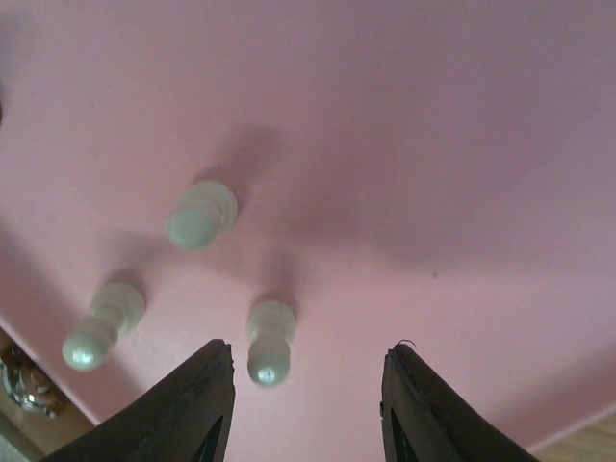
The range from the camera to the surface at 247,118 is 0.105 meters.
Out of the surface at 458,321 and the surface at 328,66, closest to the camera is the surface at 328,66.
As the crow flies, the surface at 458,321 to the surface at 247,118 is 0.093 meters.
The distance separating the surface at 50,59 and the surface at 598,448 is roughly 0.228 meters.
